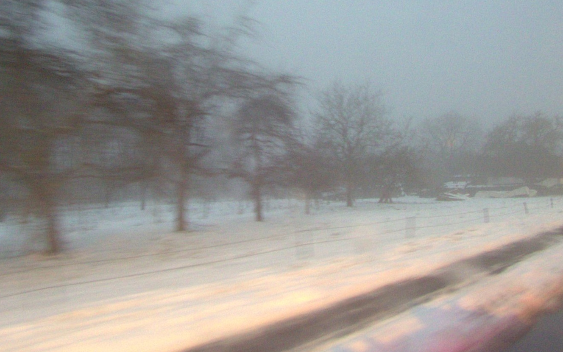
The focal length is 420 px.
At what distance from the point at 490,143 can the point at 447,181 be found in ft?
22.4

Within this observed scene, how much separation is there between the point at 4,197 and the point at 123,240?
16.5 ft

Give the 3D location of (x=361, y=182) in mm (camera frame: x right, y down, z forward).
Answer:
(6233, 450, 33941)

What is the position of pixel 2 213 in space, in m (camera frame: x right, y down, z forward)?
(-4.88, 0.63, 6.99)

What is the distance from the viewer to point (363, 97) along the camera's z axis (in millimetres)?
30368

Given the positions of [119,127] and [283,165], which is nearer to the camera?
[119,127]

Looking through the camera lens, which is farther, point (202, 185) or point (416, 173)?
point (416, 173)

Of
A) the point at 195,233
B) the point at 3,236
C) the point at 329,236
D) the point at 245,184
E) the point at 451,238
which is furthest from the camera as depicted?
the point at 3,236

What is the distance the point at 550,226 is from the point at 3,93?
12778 mm

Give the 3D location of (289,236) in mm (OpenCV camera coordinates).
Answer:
(206, 1568, 11416)

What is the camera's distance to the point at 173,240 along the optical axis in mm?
11741

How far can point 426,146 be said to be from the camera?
30.5m

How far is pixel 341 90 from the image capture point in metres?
30.8

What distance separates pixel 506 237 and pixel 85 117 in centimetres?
919

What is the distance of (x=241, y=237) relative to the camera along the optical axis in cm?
1214

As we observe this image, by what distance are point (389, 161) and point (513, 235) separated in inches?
897

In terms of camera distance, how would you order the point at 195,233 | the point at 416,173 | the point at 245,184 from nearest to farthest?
1. the point at 245,184
2. the point at 195,233
3. the point at 416,173

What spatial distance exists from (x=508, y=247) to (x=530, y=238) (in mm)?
1591

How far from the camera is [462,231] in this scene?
29.8 feet

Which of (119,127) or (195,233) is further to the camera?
(195,233)

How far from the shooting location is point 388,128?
27981 millimetres

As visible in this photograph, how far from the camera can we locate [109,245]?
1142cm

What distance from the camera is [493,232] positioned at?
29.8 feet
